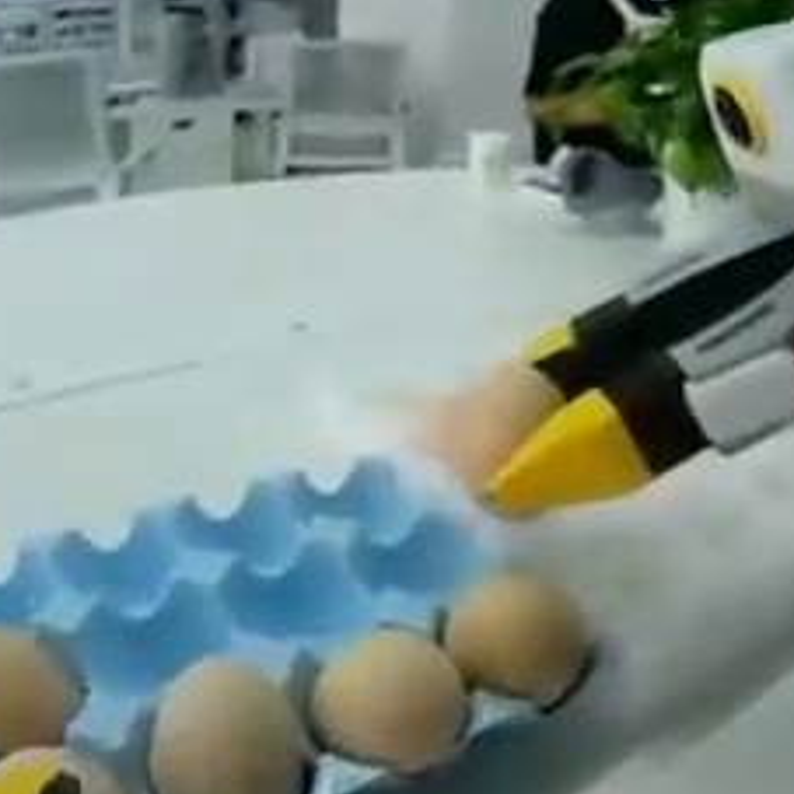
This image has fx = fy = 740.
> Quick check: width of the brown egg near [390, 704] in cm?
4.0 centimeters
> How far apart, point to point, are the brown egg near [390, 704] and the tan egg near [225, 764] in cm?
4.4 centimeters
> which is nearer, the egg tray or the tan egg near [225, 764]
the tan egg
